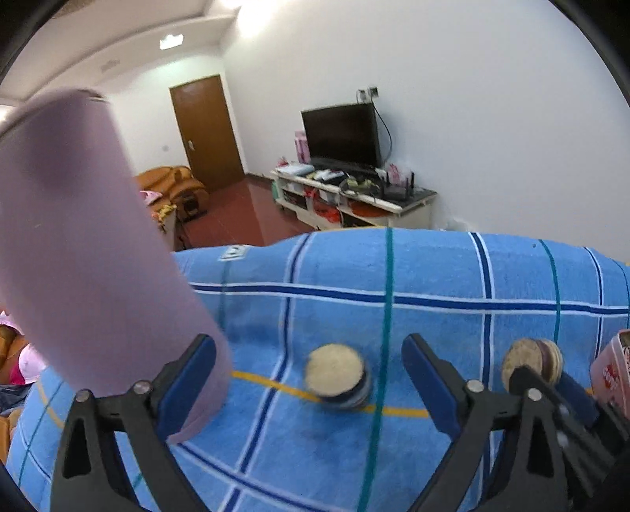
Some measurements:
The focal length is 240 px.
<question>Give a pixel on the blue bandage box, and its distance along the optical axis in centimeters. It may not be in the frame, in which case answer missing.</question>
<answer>missing</answer>
<question>Can you see a TV stand? Write 1 for yes and 0 for no.</question>
<answer>1</answer>
